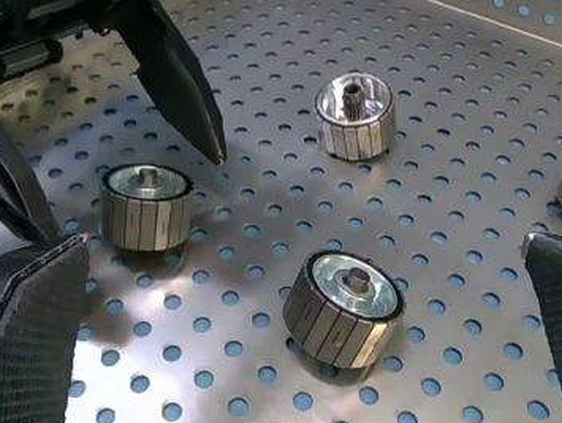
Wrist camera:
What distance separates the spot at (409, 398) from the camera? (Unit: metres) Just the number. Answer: 0.208
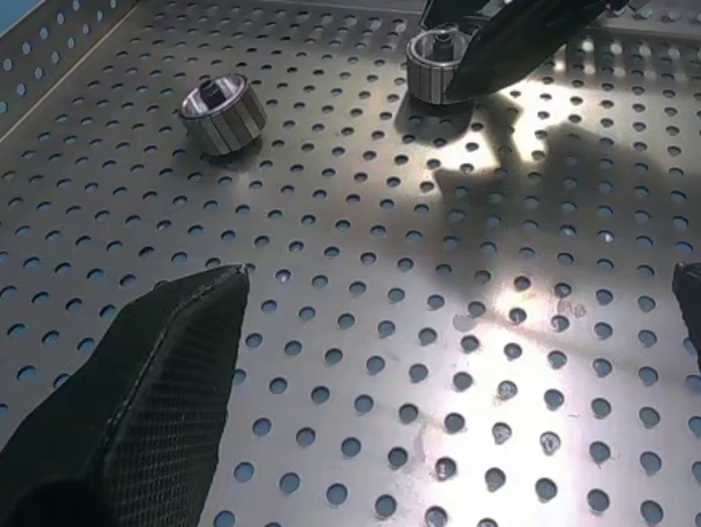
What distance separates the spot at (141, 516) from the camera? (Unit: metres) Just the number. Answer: 0.067
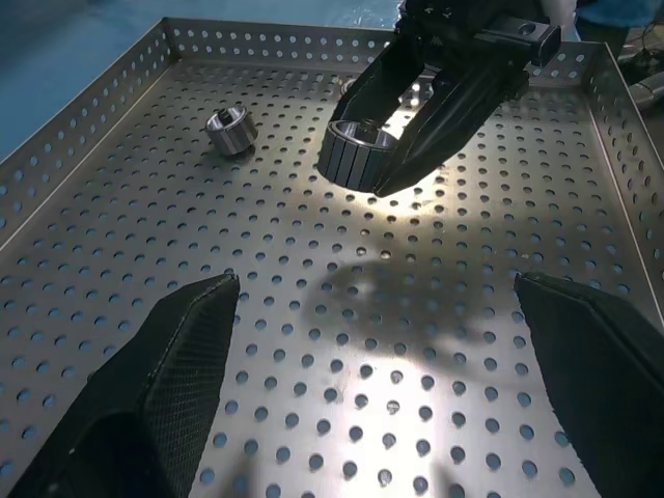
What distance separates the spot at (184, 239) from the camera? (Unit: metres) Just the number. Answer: 0.252
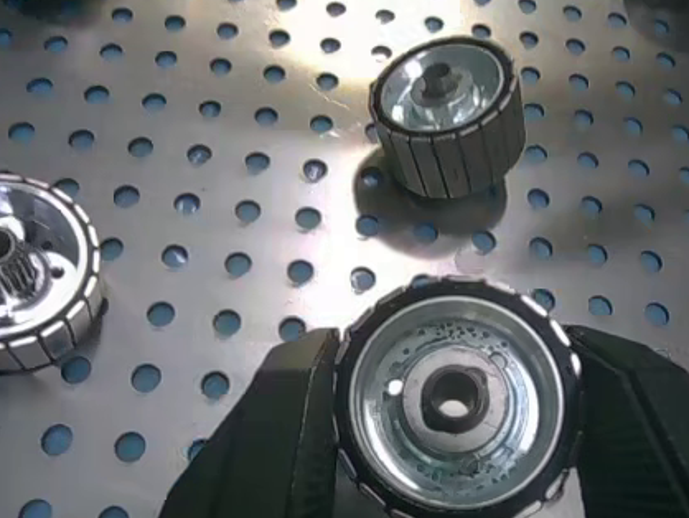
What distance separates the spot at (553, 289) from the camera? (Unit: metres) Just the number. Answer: 0.156
